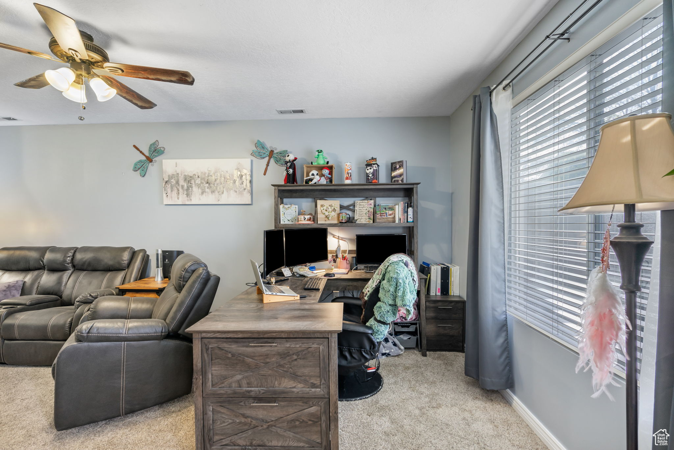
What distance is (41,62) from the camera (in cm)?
227

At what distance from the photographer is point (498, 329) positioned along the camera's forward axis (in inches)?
84.6

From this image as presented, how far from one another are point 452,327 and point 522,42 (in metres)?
2.37

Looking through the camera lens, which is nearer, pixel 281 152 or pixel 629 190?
pixel 629 190

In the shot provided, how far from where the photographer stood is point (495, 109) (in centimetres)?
218

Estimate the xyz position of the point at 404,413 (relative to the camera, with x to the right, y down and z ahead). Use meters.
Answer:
(0.44, 1.23, 2.06)

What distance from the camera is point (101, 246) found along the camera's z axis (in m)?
3.60

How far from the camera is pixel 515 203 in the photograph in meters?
2.10

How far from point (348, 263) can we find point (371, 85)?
1724 millimetres

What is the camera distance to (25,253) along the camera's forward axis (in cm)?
341

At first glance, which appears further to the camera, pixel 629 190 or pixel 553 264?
pixel 553 264

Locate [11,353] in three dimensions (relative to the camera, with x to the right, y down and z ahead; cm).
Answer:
(-281, 111, 272)

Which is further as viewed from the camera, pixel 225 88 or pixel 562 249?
pixel 225 88

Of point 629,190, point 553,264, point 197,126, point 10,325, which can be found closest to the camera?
point 629,190

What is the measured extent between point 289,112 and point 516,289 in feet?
8.78

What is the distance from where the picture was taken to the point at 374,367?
8.11ft

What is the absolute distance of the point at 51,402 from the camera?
2.23m

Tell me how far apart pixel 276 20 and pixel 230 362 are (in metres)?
1.87

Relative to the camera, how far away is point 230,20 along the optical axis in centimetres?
181

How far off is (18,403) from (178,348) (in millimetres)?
1241

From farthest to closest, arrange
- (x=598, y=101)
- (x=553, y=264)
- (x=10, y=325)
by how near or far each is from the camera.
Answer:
(x=10, y=325)
(x=553, y=264)
(x=598, y=101)

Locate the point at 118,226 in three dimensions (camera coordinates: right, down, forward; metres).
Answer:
(-2.57, 0.02, 3.72)

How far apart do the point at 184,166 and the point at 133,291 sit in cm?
145
